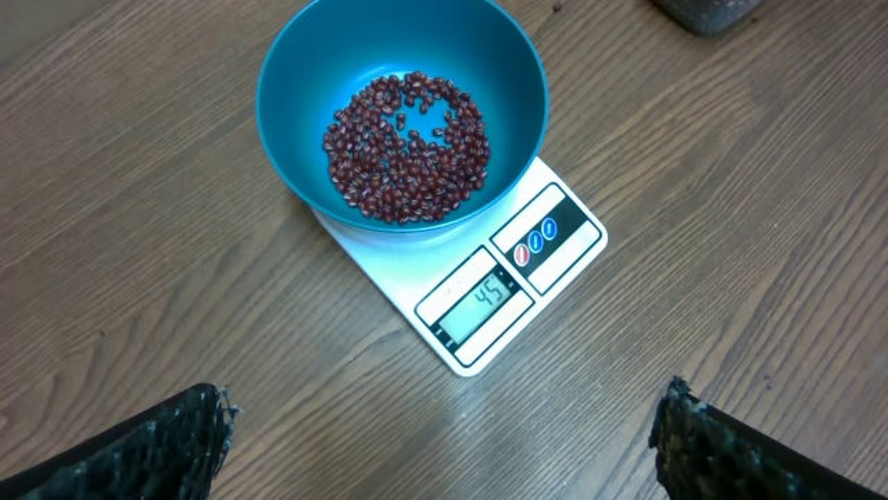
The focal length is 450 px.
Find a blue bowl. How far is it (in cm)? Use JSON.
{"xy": [307, 84], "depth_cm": 29.4}
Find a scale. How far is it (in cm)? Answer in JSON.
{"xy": [569, 195], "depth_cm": 33.4}
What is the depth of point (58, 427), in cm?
29.5
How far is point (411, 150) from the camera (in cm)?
30.9
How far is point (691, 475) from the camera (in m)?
0.084
